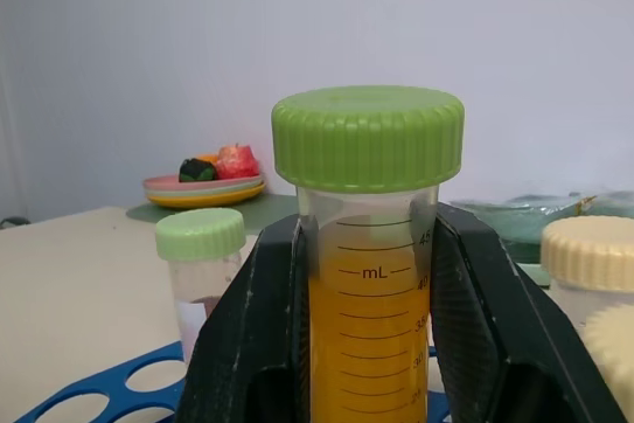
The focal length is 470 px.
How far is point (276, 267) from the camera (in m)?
0.08
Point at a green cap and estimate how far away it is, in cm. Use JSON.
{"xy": [360, 138], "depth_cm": 6.8}
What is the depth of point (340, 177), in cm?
7.1
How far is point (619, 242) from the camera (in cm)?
12.4
